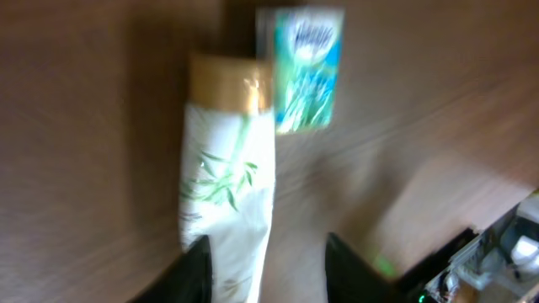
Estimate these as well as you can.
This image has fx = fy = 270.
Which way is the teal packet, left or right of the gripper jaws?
right
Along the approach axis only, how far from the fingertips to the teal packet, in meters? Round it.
approximately 0.09 m
